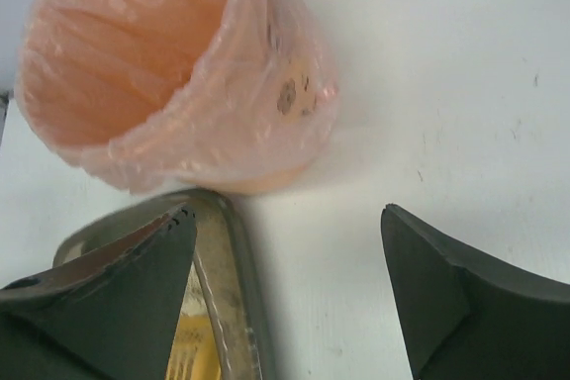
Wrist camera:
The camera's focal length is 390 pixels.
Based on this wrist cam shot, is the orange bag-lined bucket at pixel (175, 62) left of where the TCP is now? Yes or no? Yes
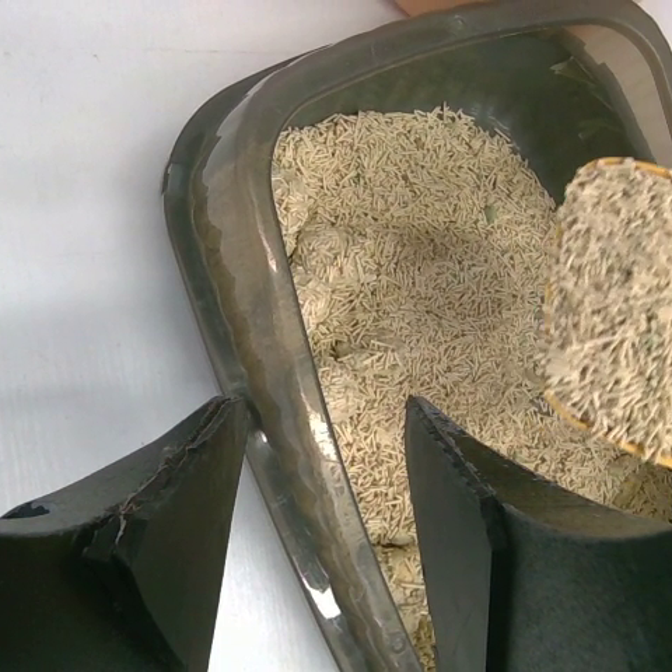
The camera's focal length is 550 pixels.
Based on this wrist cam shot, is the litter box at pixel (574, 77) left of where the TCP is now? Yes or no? No
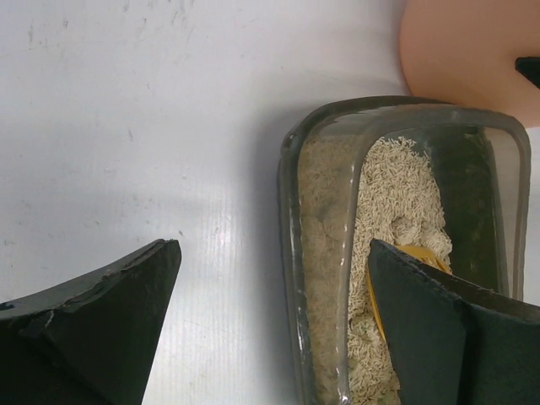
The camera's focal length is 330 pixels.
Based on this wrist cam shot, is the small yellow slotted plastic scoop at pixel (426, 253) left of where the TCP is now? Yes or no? No
